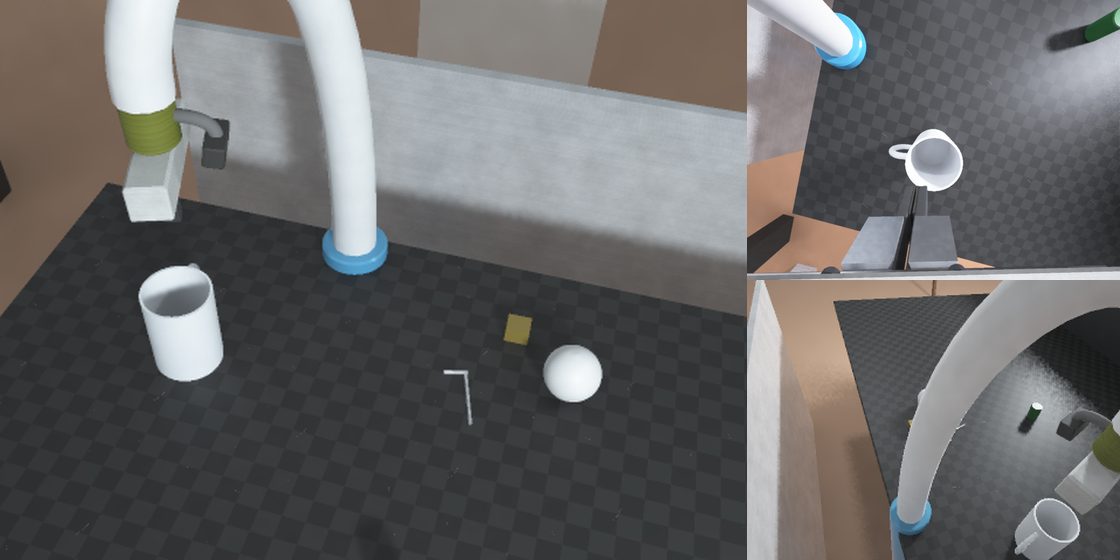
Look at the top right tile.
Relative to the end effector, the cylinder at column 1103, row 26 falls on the right.
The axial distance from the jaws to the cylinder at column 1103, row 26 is 0.19 m.
